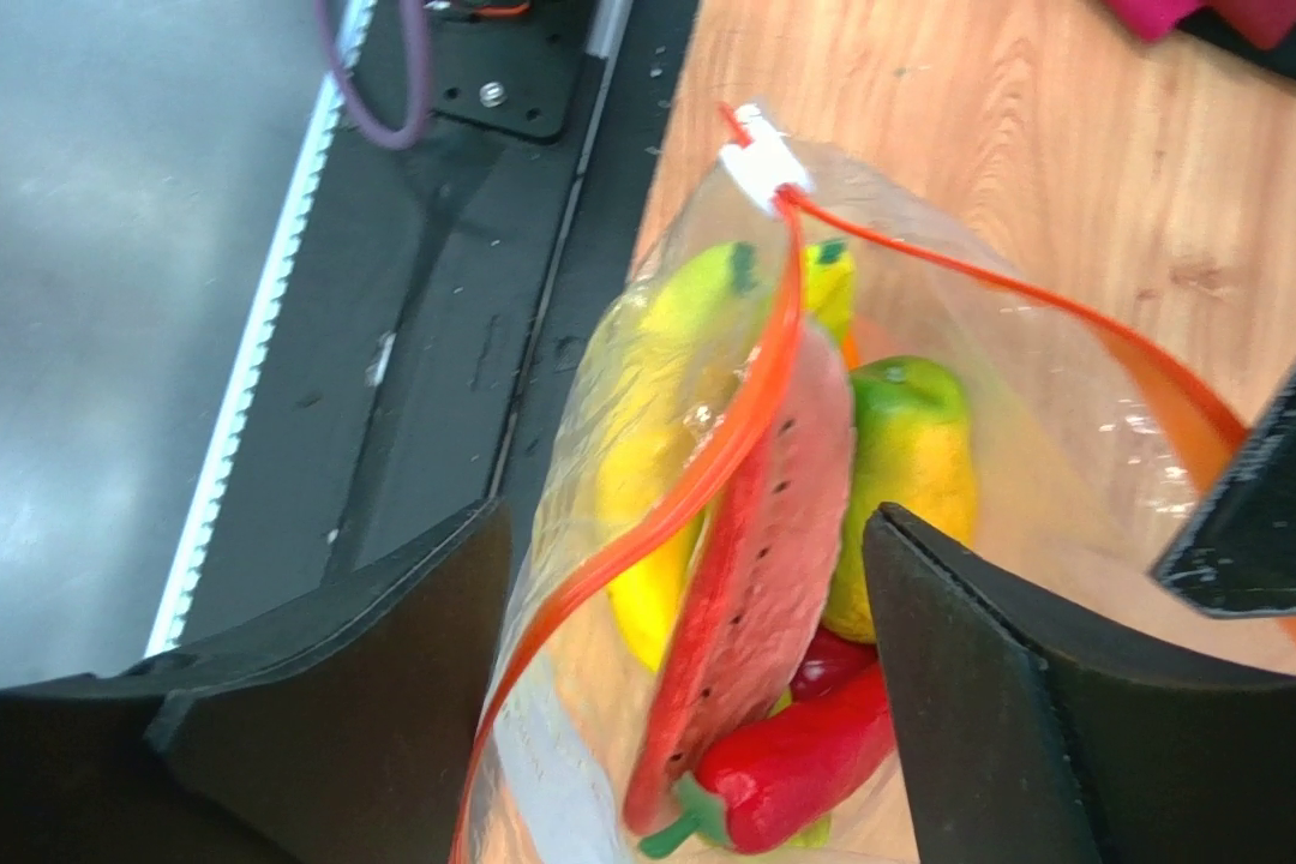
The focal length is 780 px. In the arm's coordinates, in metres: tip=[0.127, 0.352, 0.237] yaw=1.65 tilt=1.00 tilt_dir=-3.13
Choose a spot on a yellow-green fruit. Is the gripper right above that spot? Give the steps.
Yellow-green fruit: at (916, 475)
Going straight down, the gripper lands at: (641, 519)
Offset right in the image ≈ 0.080 m
Offset up in the image ≈ 0.013 m
Image right, in the arm's axes = (cos(yaw), sin(yaw)) = (cos(1.65), sin(1.65)) = (-0.079, 0.997)
Image up, in the arm's axes = (-sin(yaw), cos(yaw)) = (-0.997, -0.079)
Move = offset right × image right + offset up × image up = 0.080 × (-0.079, 0.997) + 0.013 × (-0.997, -0.079) = (-0.019, 0.079) m
Target = tip + move = (0.127, 0.352) + (-0.019, 0.079) = (0.108, 0.431) m
Length of the move = √((-0.019)² + 0.079²) = 0.081 m
Lined up (within 0.02 m)? 0.081 ≥ 0.02, so no
